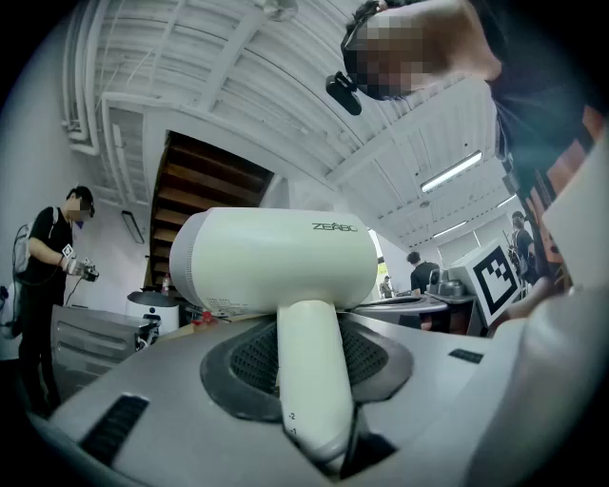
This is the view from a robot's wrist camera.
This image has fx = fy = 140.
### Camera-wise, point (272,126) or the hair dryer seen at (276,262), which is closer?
The hair dryer seen at (276,262).

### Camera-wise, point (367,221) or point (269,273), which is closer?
Point (269,273).

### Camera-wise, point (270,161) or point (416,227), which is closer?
Point (270,161).

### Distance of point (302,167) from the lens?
4.9 feet.

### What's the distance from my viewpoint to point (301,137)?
4.5 feet.

